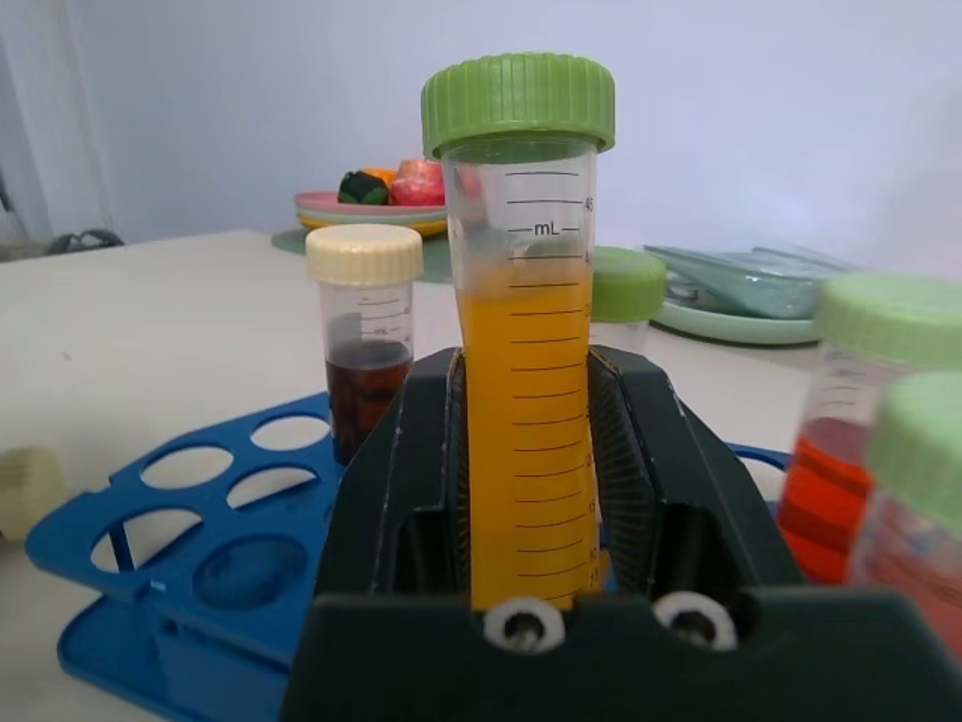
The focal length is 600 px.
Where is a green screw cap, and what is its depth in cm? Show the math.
Position in the image: (516, 91)
Endpoints: (421, 107), (613, 99)
Span in pixels = √((613 - 421)² + (107 - 99)²) = 192 px
Physical span ≈ 2.9 cm
Depth = focal length · physical span / span in pixels = 600 · 2.9 / 192 = 9.1 cm
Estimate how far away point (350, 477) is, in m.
0.069
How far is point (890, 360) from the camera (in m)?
0.127
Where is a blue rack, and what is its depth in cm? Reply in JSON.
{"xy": [191, 630], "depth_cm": 13.2}
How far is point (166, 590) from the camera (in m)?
0.132
